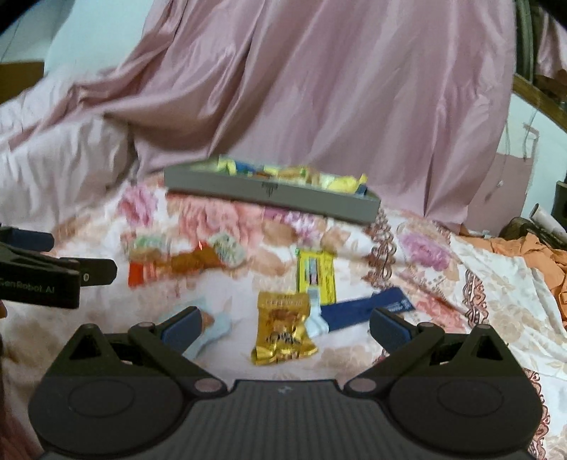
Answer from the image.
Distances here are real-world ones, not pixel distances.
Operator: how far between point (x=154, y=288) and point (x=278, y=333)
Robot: 16.1 centimetres
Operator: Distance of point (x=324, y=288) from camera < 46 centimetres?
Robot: yep
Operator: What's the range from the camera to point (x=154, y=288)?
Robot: 28.9 centimetres
